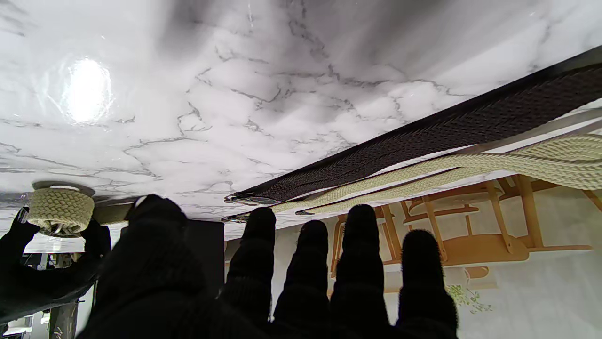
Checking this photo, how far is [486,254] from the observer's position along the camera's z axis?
522 millimetres

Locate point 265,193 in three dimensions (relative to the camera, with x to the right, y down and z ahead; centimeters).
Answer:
(-3.8, 1.8, 33.4)

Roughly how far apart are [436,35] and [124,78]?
156 mm

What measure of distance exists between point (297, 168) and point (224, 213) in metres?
0.236

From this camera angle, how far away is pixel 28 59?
114 millimetres

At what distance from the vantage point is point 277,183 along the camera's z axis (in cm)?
30.8

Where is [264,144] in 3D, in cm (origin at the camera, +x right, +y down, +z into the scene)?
(-2.6, -3.0, 21.5)

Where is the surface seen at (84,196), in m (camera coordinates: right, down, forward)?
(-0.235, 0.018, 0.284)

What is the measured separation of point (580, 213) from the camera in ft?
1.537

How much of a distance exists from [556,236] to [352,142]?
52.5cm

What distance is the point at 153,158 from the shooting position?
223 millimetres

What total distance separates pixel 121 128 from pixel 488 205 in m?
0.652

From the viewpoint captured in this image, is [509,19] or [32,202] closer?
[509,19]

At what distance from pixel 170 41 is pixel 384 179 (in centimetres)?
28.1

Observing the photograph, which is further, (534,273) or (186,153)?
(534,273)

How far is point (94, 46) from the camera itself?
0.111 m

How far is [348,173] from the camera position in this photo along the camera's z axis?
0.285m

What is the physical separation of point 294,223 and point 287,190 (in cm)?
32.5

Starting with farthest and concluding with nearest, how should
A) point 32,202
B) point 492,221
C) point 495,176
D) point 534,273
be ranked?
point 492,221
point 534,273
point 495,176
point 32,202

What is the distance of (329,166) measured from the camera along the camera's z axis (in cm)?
26.0

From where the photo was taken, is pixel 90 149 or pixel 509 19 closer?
pixel 509 19

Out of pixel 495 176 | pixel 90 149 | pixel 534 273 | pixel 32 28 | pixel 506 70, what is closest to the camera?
pixel 32 28

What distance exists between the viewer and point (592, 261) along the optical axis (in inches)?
17.38
